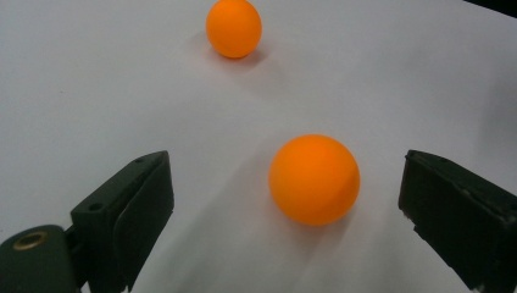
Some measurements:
**In the real world, how wide is the orange ball located at <315, 178>? No need to be exact.**
Close to 37 mm.

**What depth does the camera see the orange ball located at <315, 178> at? No need to be exact.**
102 mm or so.

